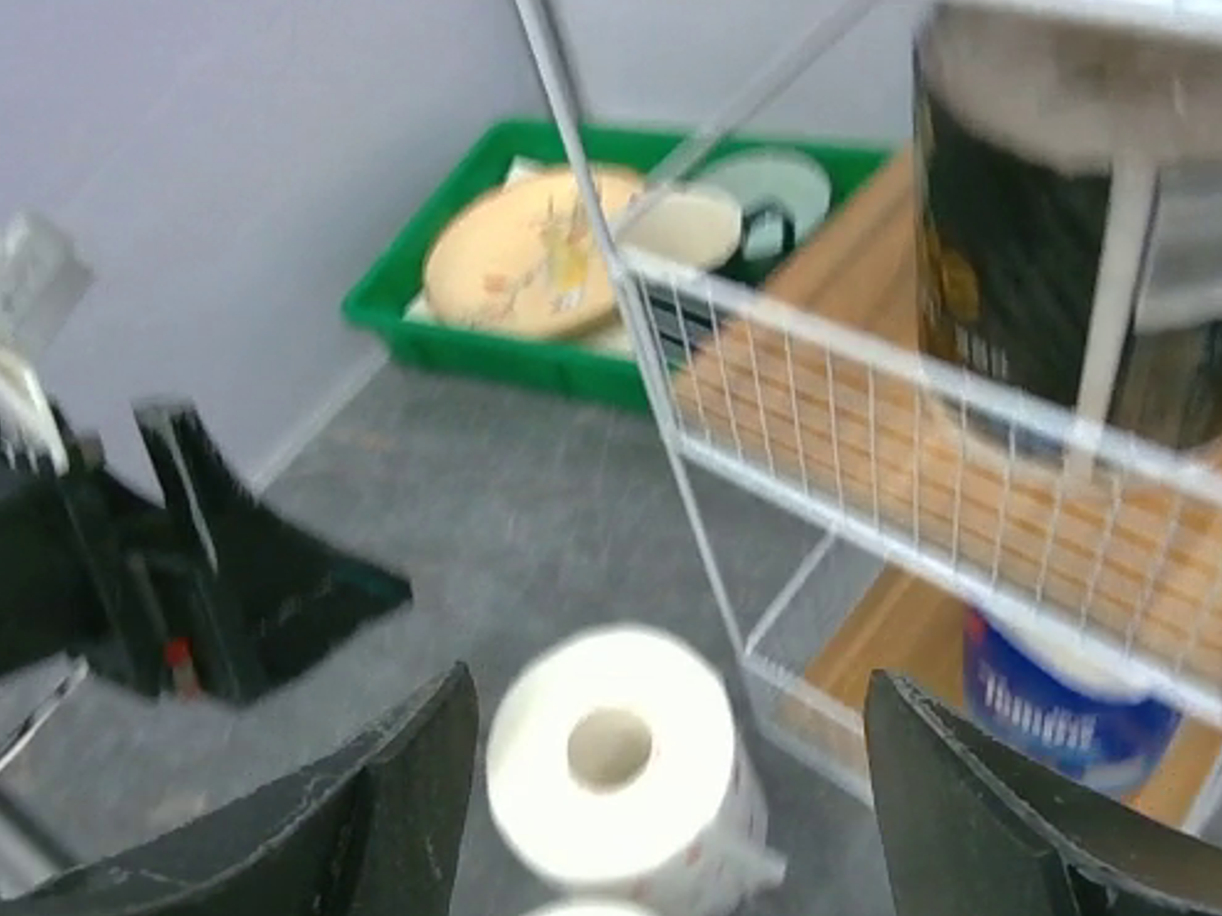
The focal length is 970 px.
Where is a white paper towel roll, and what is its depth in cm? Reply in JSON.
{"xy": [623, 786], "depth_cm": 40.0}
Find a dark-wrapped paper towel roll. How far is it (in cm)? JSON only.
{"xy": [1134, 201], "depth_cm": 18.6}
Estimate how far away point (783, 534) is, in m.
0.589
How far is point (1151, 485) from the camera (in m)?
0.254
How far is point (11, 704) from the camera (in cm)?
64.2
